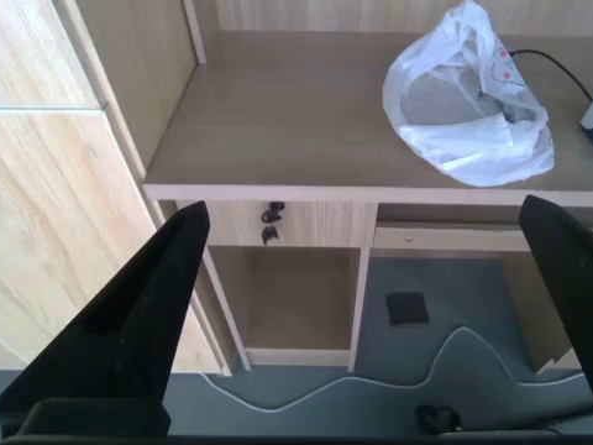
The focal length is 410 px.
> Do you think pixel [241, 419] or pixel [447, 119] is closer to the camera?
pixel [447, 119]
